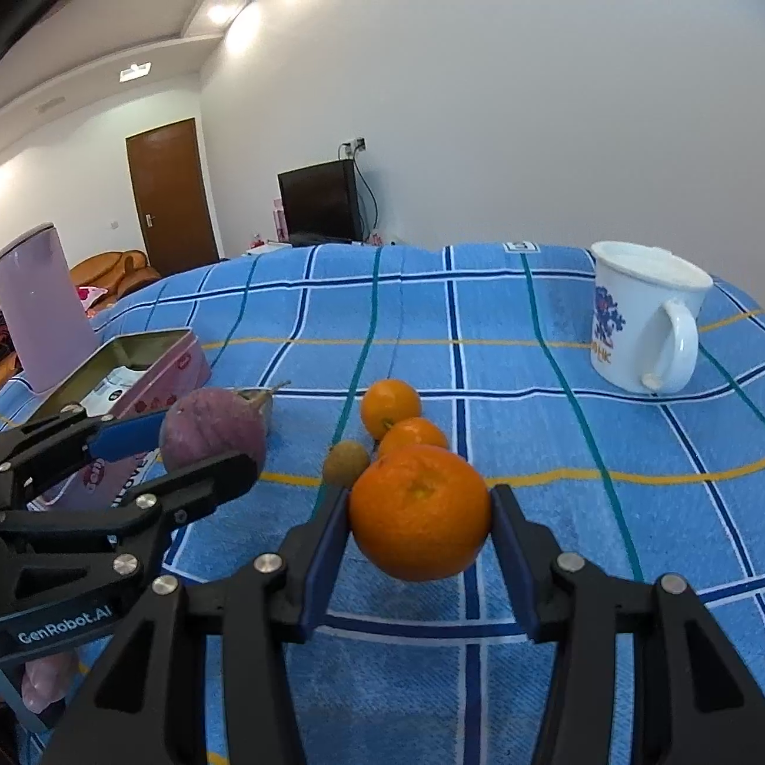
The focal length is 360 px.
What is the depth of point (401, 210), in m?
1.565
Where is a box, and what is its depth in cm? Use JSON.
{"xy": [173, 370], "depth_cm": 24.6}
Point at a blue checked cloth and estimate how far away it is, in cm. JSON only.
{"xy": [722, 468], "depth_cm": 16.7}
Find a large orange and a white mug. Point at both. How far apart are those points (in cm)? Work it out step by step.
Large orange: pixel (419, 508), depth ≈ 10.0 cm
White mug: pixel (648, 293), depth ≈ 19.1 cm
Offset in the image plane ≈ 18.0 cm
Depth offset = 19.1 - 10.0 = 9.1 cm
Distance = √(offset in the image plane² + depth offset²) = √(18.0² + 9.1²) = 20.2 cm
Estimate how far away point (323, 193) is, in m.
1.675
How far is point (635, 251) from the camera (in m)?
0.232
